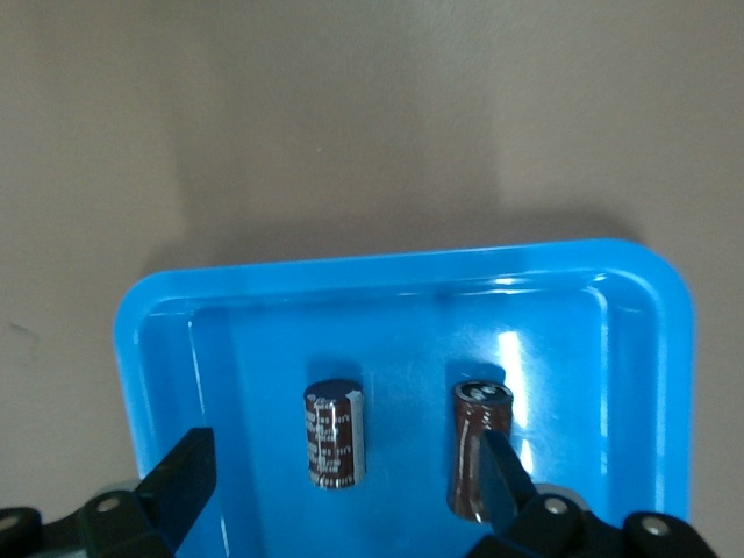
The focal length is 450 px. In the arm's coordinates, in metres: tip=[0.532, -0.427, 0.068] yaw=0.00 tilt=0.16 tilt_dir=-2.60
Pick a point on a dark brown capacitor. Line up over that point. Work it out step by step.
Dark brown capacitor: pixel (334, 421)
Going straight down, the gripper lands at: (375, 378)
Offset right in the picture ≈ -0.016 m
Offset up in the picture ≈ -0.012 m
Picture right, in the arm's axes = (cos(yaw), sin(yaw)) = (cos(0.00), sin(0.00)) = (1.000, 0.000)
Picture up, in the arm's axes = (-sin(yaw), cos(yaw)) = (0.000, 1.000)
Move = offset right × picture right + offset up × picture up = -0.016 × (1.000, 0.000) + (-0.012) × (0.000, 1.000) = (-0.016, -0.012) m
Target = tip + move = (0.532, -0.427) + (-0.016, -0.012) = (0.516, -0.439) m
Length of the move = √((-0.016)² + (-0.012)²) = 0.02000 m
Lined up already (within 0.02 m)? 0.02000 ≥ 0.02, so no
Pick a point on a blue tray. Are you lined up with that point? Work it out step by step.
Blue tray: pixel (585, 322)
Going straight down, the gripper lands at: (375, 378)
Offset right in the picture ≈ 0.103 m
Offset up in the picture ≈ 0.032 m
Picture right, in the arm's axes = (cos(yaw), sin(yaw)) = (cos(0.00), sin(0.00)) = (1.000, 0.000)
Picture up, in the arm's axes = (-sin(yaw), cos(yaw)) = (0.000, 1.000)
Move = offset right × picture right + offset up × picture up = 0.103 × (1.000, 0.000) + 0.032 × (0.000, 1.000) = (0.103, 0.032) m
Target = tip + move = (0.532, -0.427) + (0.103, 0.032) = (0.635, -0.395) m
Length of the move = √(0.103² + 0.032²) = 0.108 m
Lined up (within 0.02 m)? 0.108 ≥ 0.02, so no
